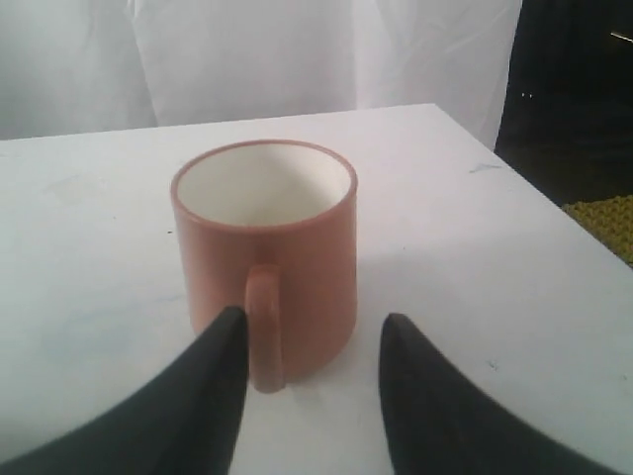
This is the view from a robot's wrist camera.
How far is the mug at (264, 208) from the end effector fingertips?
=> Estimated at 147 millimeters.
